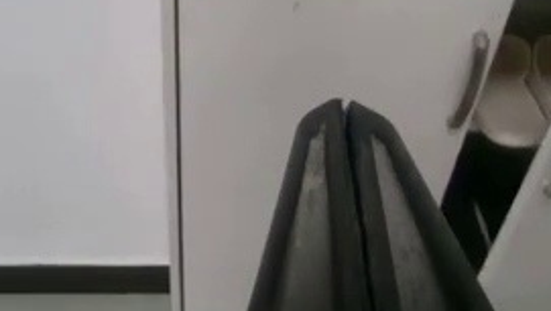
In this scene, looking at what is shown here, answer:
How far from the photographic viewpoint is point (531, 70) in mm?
600

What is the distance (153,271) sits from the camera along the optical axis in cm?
92.7

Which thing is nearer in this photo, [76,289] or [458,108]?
[458,108]

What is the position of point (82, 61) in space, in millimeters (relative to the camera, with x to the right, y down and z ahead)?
(-201, -98, 701)

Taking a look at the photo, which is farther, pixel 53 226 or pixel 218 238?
pixel 53 226

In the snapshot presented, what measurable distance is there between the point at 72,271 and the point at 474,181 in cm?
53.9

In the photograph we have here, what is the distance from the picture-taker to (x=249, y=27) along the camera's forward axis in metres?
0.401

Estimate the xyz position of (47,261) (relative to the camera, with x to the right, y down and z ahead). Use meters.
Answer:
(-0.305, 0.141, 0.905)

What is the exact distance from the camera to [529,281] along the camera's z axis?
556 mm

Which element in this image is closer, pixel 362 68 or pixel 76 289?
pixel 362 68

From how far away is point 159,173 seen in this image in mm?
815

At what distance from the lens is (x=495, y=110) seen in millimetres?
557

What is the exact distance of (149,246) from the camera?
0.903 metres

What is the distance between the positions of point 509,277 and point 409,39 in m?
0.229

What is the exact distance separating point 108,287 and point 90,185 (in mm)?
190

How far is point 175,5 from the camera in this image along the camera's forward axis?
38.3 centimetres

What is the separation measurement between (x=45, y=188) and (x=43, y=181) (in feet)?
0.036
